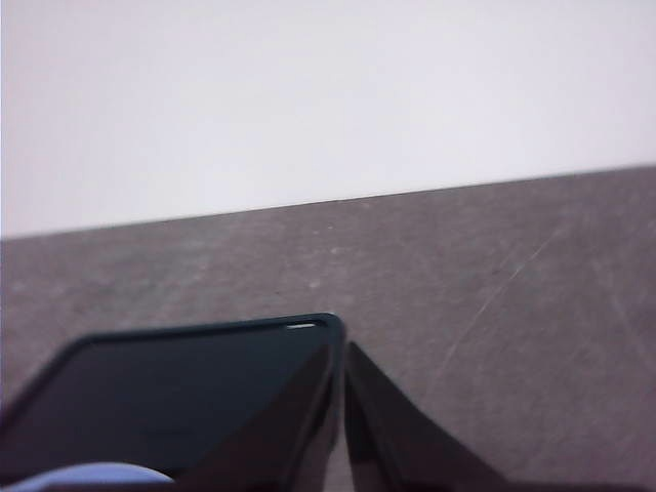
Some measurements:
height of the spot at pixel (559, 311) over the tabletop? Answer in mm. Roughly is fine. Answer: 0 mm.
